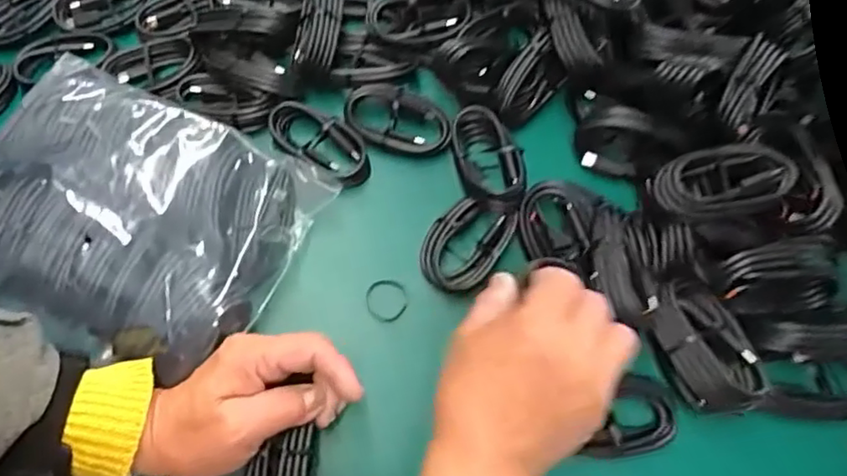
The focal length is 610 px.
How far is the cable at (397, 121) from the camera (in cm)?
42.1
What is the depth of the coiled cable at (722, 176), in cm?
35.7
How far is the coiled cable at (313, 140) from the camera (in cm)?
42.0
